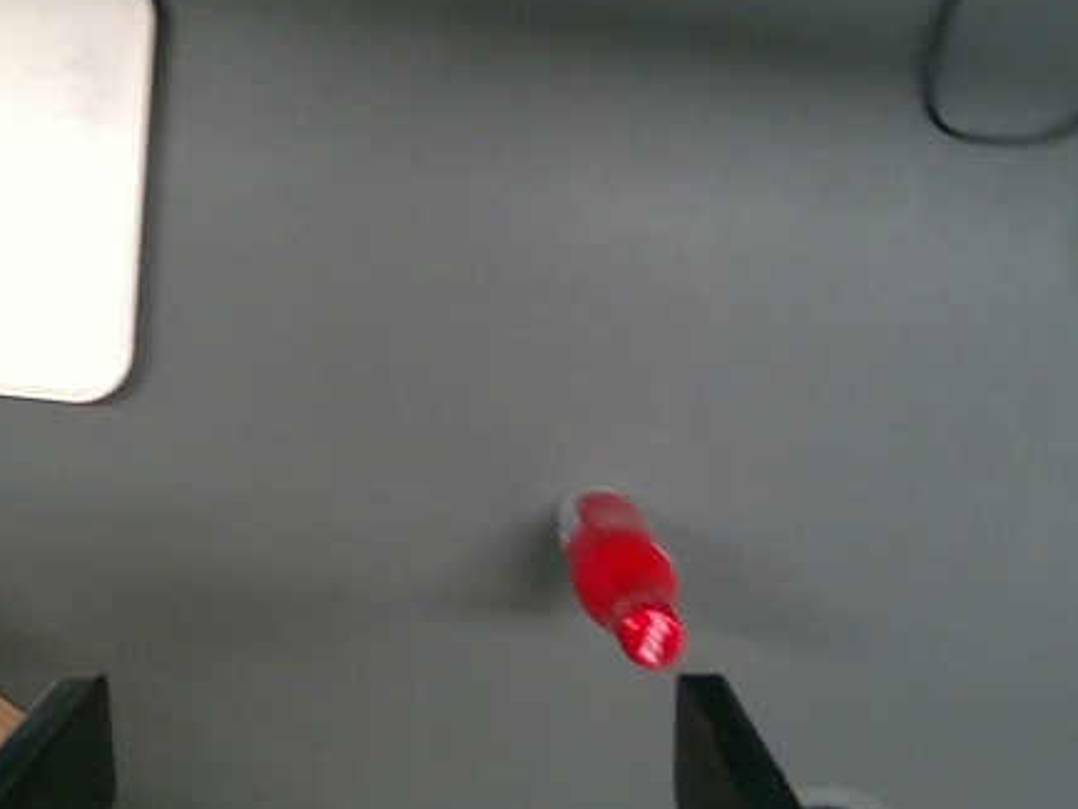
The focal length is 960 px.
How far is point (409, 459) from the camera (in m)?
0.606
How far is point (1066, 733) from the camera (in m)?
0.618
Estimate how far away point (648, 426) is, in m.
0.602
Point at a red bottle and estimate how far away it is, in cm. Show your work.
Position in the image: (626, 586)
Opposite edges: (580, 602), (667, 559)
Size in pixels = √((667 − 580)² + (602 − 559)²) = 97 px
Physical size ≈ 4.9 cm
Distance from the camera = focal length × physical size ÷ size in pixels = 960 × 4.9 ÷ 97 = 48.5 cm
